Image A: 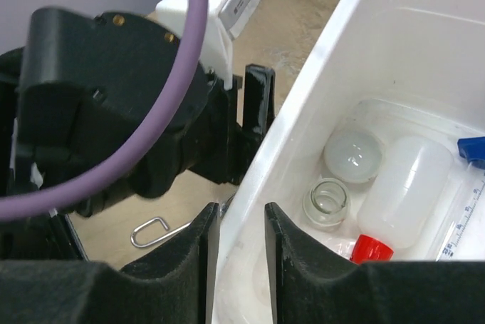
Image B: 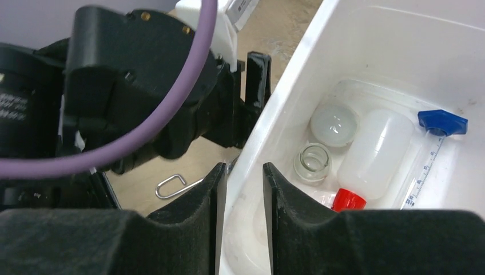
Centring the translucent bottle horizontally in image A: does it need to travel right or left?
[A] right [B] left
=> B
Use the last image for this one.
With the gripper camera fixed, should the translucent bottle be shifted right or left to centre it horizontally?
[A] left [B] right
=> A
